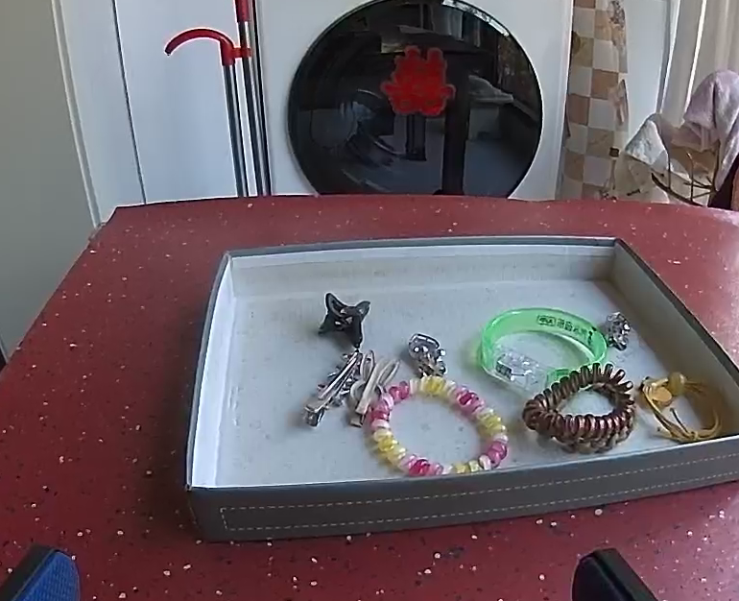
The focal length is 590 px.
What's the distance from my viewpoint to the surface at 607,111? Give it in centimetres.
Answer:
Depth: 119.3 cm.
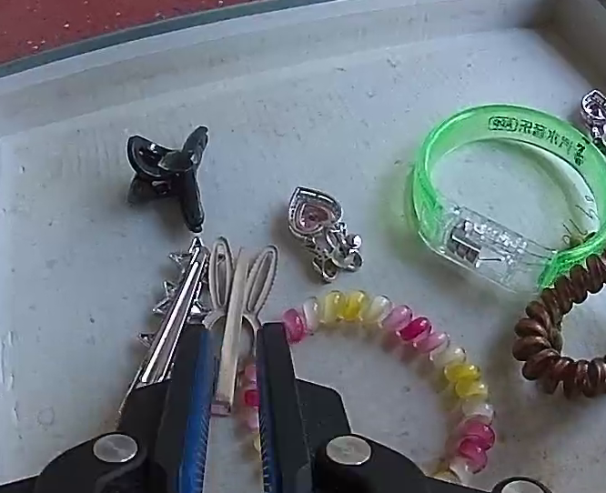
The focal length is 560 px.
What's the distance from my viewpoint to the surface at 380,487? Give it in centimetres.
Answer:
Depth: 7.0 cm.
